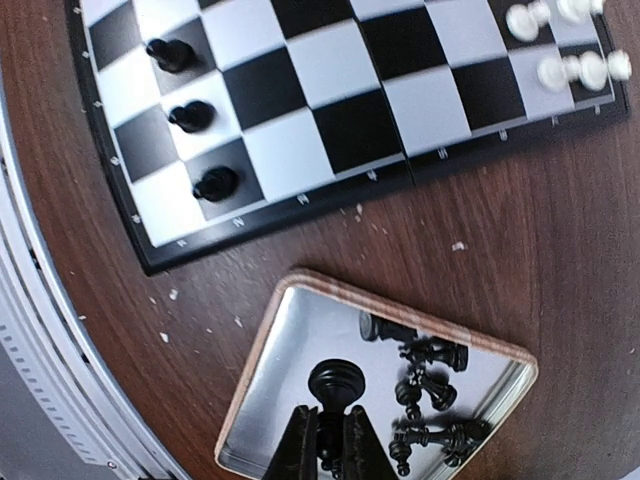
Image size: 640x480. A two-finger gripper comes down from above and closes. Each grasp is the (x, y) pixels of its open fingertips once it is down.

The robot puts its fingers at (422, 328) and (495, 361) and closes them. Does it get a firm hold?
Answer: No

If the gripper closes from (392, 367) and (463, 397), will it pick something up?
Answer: Yes

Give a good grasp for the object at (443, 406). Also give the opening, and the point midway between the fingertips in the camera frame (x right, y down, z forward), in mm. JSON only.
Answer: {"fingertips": [[380, 404], [468, 374]], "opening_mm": 56, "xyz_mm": [60, 92, 184]}

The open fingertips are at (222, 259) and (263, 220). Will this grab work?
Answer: No

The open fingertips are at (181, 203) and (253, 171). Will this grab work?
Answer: Yes

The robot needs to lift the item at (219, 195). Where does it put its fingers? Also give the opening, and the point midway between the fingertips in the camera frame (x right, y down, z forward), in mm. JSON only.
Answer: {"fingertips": [[186, 196], [246, 174]], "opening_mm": 30, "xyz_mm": [-48, -22, 142]}

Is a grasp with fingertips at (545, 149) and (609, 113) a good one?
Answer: No

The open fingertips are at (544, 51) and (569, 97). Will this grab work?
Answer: Yes

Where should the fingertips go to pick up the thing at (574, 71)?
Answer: [[545, 41], [566, 105]]

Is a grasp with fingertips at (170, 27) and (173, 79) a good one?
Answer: Yes

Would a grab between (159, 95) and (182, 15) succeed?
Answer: Yes

